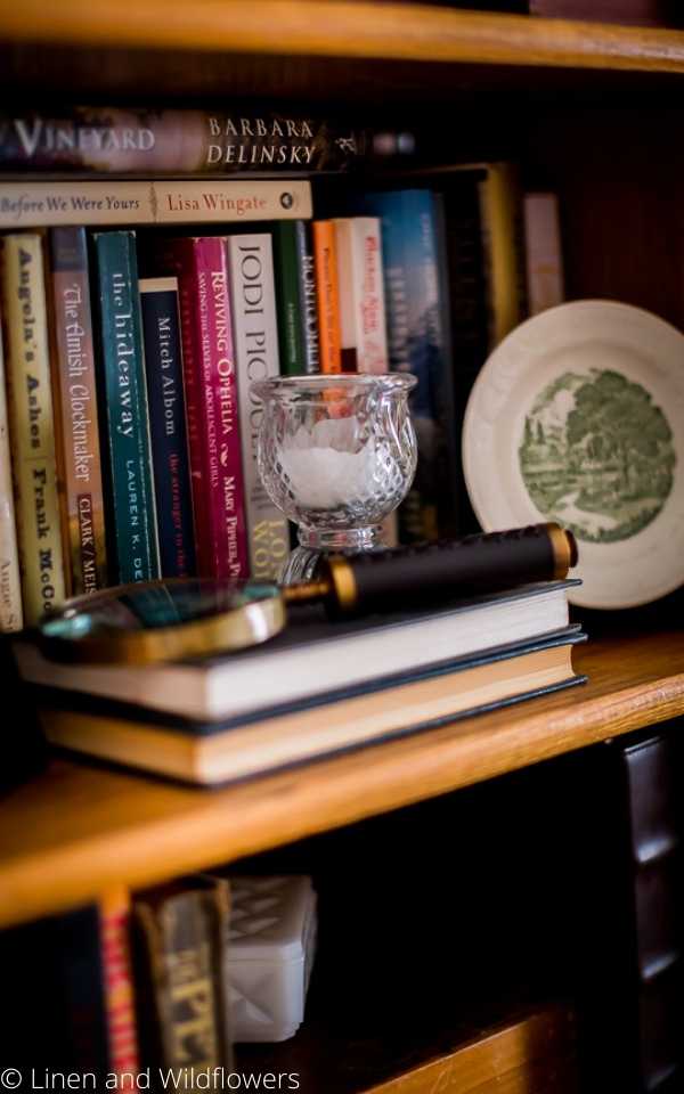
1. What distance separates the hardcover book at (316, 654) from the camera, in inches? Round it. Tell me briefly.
Depth: 34 inches.
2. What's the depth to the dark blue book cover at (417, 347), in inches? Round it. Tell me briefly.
Looks like 44 inches.
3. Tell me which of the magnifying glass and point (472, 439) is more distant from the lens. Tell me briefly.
Point (472, 439).
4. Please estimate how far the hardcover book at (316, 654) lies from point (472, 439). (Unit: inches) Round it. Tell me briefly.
Straight line: 10 inches.
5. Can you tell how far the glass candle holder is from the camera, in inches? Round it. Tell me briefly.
Estimated at 40 inches.
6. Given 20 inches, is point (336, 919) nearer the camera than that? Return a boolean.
false
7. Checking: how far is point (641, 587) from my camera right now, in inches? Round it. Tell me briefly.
Its depth is about 43 inches.
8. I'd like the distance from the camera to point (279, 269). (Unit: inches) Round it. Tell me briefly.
42 inches from the camera.
